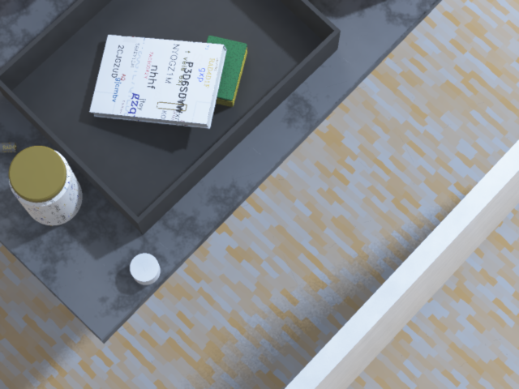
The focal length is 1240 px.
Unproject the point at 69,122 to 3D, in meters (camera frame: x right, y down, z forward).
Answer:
(-0.278, -0.105, 1.816)

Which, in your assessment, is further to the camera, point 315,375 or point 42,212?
point 42,212

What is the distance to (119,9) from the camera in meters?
1.860

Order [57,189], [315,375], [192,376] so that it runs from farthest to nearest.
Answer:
[192,376]
[57,189]
[315,375]

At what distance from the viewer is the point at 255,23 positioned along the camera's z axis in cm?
185.3

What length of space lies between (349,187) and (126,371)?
575mm

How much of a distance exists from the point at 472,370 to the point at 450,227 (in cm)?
127.8

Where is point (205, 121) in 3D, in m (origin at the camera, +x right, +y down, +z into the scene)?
(-0.076, -0.104, 1.751)

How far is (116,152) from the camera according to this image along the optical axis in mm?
1805

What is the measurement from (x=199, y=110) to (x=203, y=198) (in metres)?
0.129

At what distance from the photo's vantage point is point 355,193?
249.6cm

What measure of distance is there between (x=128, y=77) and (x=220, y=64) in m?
0.136

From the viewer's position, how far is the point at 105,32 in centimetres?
185.1

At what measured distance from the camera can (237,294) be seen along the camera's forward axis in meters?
2.446

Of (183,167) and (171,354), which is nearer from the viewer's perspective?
(183,167)

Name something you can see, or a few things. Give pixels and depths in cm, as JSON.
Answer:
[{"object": "cap", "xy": [145, 269], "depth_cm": 173.7}, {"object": "jar", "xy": [45, 185], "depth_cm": 165.0}]

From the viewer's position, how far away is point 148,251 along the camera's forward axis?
1.772 metres

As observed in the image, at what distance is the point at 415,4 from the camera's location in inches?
73.36
